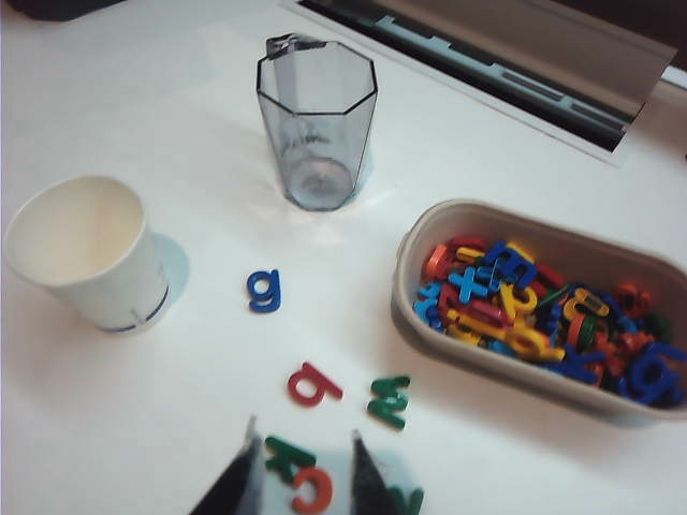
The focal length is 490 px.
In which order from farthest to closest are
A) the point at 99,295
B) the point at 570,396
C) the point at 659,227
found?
1. the point at 659,227
2. the point at 570,396
3. the point at 99,295

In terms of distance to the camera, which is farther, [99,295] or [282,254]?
[282,254]

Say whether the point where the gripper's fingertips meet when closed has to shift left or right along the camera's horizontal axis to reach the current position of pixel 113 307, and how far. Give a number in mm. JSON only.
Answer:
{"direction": "left", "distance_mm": 126}

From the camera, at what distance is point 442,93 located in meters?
0.476

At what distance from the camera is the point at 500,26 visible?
1.689 feet

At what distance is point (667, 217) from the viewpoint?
395 mm

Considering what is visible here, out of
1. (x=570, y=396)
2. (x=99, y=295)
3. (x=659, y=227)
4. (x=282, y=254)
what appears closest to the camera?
(x=99, y=295)

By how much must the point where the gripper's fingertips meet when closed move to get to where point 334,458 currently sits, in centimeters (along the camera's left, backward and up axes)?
(0.0, -18.5, -7.9)

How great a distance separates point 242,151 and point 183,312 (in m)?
0.156

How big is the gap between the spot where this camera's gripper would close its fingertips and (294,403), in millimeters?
210

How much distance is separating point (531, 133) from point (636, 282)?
18.1 centimetres

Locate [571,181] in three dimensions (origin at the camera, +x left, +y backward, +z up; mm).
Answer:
(-187, -414, 63)

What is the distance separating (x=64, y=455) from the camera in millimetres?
276

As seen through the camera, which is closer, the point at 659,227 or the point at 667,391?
the point at 667,391

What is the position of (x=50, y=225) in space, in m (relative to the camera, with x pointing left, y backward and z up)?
(0.173, -0.284, 0.017)

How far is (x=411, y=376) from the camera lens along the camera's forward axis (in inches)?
12.22

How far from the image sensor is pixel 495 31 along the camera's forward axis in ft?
1.710

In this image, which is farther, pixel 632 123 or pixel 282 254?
pixel 632 123

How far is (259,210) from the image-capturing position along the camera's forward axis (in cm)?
38.2

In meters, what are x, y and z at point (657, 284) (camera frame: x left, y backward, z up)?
(-0.198, -0.315, -0.019)

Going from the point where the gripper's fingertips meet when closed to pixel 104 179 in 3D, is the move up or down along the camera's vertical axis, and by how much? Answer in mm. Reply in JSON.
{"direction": "up", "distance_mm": 81}

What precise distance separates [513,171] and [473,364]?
0.609ft

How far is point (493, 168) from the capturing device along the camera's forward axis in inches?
16.49

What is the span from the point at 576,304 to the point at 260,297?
0.210 metres

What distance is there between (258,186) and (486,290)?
0.650 feet

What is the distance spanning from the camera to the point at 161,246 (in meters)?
0.359
